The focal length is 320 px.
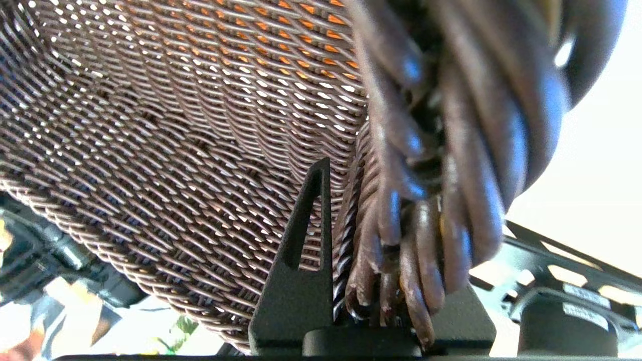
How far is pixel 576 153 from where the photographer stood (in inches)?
12.17

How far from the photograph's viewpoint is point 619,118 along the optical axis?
0.28 meters

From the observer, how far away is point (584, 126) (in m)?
0.29

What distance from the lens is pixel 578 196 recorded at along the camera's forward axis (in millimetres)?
332

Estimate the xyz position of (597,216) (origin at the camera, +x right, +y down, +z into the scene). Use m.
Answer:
(0.288, 0.035, 0.335)

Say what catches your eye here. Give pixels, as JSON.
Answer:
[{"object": "dark weave", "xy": [175, 125]}]

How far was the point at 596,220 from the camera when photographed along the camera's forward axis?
0.34 m

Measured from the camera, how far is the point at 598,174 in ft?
1.02

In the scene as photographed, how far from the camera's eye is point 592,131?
292mm

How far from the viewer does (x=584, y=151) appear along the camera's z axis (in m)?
0.30
